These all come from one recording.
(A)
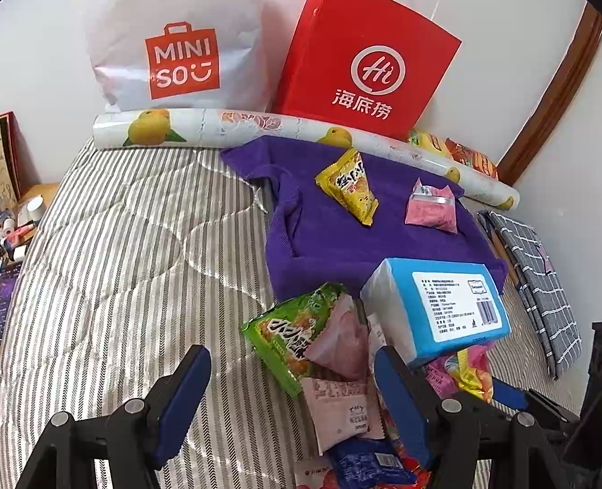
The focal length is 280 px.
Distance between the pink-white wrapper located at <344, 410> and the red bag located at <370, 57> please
42 cm
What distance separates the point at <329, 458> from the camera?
15 cm
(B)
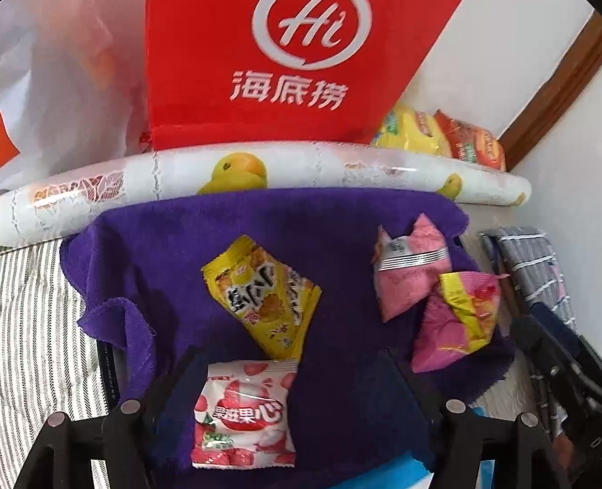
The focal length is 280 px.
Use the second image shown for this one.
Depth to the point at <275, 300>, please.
16 cm
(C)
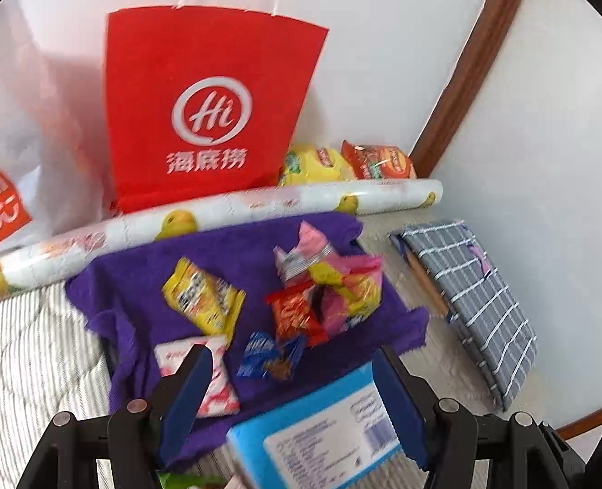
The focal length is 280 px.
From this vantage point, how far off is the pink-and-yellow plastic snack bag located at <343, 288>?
28 cm
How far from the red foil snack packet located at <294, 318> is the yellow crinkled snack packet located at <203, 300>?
9 cm
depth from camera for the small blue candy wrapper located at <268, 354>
25 cm
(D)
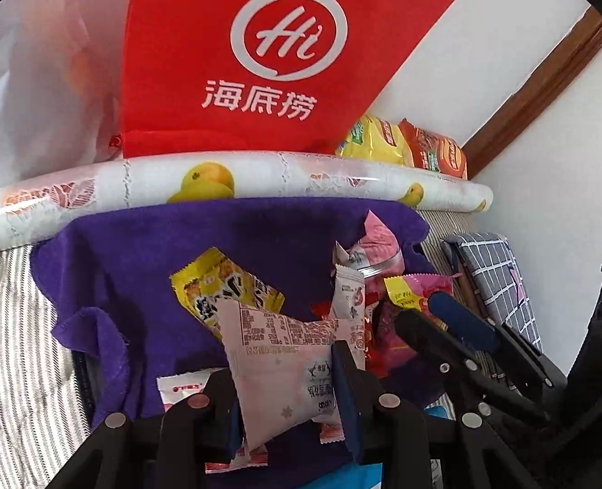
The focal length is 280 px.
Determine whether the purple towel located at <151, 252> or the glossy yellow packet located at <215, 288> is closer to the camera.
the glossy yellow packet
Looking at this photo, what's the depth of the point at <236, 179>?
21 cm
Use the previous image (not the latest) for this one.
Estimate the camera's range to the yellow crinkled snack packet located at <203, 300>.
24 cm
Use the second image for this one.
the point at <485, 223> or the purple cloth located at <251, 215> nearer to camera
the purple cloth located at <251, 215>
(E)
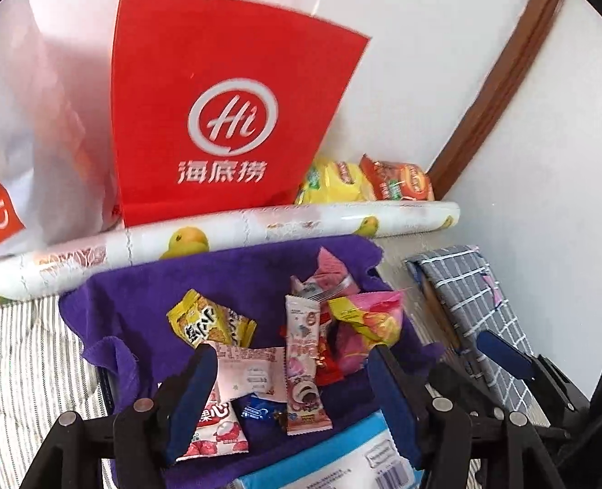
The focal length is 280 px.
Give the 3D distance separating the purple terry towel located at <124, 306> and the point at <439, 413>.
27 cm
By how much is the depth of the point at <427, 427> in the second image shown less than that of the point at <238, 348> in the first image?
14 cm
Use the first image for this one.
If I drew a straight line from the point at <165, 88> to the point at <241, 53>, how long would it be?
10 cm
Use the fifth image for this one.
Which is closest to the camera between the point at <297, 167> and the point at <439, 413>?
the point at <439, 413>
